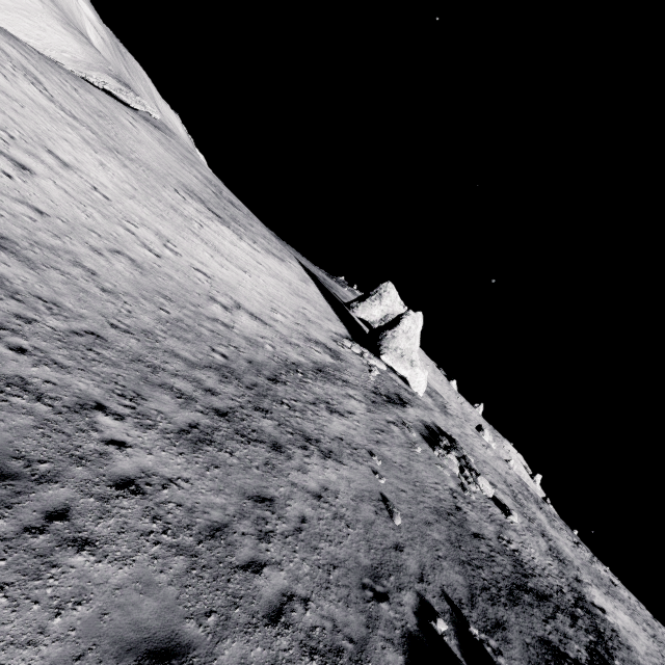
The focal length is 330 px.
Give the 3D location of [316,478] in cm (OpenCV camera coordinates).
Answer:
(-56, 511, 1164)

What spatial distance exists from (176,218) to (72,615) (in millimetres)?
21242

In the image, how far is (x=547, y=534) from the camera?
893 inches

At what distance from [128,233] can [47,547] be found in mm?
14508

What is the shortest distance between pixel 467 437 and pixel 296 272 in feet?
77.5

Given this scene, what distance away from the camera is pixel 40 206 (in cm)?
1255

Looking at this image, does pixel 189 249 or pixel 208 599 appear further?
pixel 189 249

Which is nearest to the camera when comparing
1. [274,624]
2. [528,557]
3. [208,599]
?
[208,599]

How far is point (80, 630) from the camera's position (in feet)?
15.6

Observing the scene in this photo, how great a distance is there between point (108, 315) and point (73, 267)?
2.36m

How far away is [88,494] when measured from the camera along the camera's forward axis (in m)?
6.32

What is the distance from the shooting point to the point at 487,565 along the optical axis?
45.3ft

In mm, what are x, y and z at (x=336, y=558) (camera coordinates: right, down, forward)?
(101, 6271, 9227)

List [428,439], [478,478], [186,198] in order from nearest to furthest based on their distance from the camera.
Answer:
[478,478]
[428,439]
[186,198]

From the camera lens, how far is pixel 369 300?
138 ft

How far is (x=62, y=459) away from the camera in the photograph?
21.3 feet

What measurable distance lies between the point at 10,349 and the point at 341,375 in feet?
52.4

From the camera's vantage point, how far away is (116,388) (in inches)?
350

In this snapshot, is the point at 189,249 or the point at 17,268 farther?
the point at 189,249

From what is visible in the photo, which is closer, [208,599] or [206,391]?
[208,599]

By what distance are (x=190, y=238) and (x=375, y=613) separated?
2081 cm

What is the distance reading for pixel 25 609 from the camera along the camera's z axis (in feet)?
14.9

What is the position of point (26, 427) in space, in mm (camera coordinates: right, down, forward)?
(-5982, 1859, 6500)
